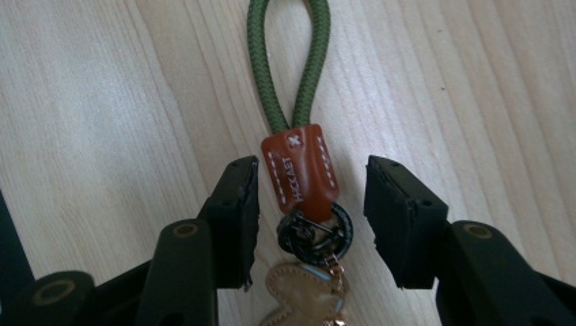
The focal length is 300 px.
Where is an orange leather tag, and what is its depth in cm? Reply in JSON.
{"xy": [299, 163], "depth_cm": 11.5}
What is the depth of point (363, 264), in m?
0.128
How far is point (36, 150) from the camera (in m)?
0.131
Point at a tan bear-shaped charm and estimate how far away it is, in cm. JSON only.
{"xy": [299, 283], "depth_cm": 12.5}
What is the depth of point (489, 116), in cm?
12.3
